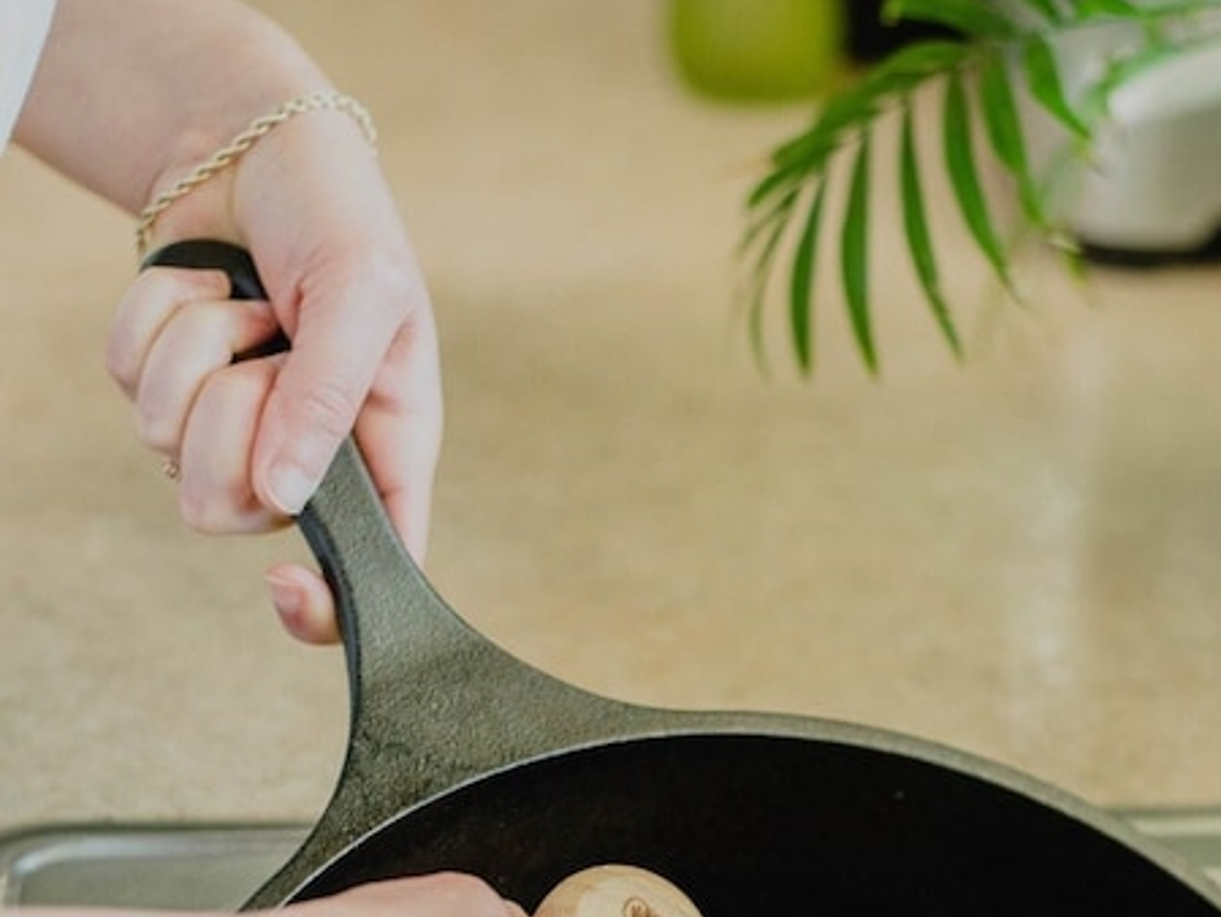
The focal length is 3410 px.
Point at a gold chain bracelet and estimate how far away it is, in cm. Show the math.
Position in the image: (245, 147)
Edges: (134, 226), (351, 96)
Size in the image = √((351 − 134)² + (226 − 96)²) = 253 px
Real size ≈ 6.0 cm
Distance = focal length × real size / size in the image = 3410 × 6.0 / 253 = 80.9 cm
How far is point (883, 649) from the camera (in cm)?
101.5
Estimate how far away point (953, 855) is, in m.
0.813
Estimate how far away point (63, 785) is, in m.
0.926
